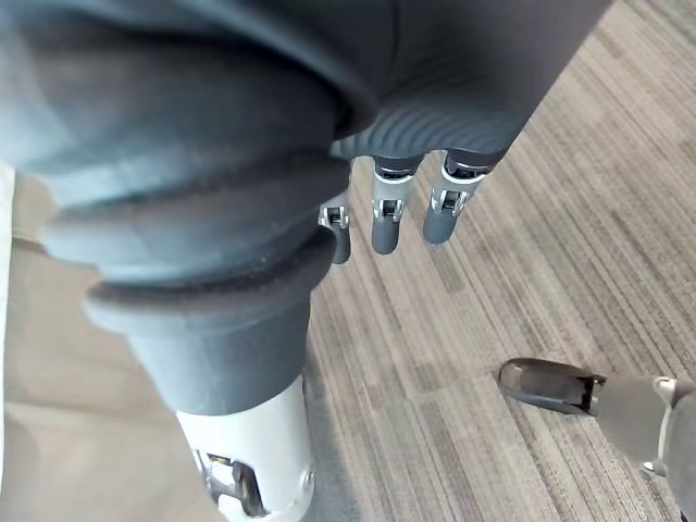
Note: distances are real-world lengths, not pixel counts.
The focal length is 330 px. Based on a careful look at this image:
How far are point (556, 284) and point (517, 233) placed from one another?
10.4cm

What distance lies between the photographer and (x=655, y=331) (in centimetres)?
46.4

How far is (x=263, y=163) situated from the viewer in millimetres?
49

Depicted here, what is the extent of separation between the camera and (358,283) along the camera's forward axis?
2.232ft

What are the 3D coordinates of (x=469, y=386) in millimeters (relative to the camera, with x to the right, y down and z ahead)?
(218, 190, 552)

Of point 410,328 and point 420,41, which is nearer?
point 420,41

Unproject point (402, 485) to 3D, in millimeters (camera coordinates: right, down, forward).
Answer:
(110, 363, 563)

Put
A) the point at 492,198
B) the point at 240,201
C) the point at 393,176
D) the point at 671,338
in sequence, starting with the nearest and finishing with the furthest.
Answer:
the point at 240,201 → the point at 393,176 → the point at 671,338 → the point at 492,198

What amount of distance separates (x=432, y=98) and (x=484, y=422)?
1.908 feet

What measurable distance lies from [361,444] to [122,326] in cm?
63.5

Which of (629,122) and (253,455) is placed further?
(629,122)

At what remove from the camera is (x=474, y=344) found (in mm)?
561

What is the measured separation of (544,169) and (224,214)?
26.15 inches

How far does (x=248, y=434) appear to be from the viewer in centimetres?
6.3

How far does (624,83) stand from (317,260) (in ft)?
2.495

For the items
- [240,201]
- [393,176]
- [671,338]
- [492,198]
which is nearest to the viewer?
[240,201]

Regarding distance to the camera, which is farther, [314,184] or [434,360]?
[434,360]

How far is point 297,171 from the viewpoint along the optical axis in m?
0.053

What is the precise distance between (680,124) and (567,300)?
1.073 ft

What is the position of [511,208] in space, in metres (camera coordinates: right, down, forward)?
(0.303, -0.113, 0.578)

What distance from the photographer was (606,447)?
463mm

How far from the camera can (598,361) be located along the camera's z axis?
487mm

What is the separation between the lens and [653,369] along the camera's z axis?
1.502 ft
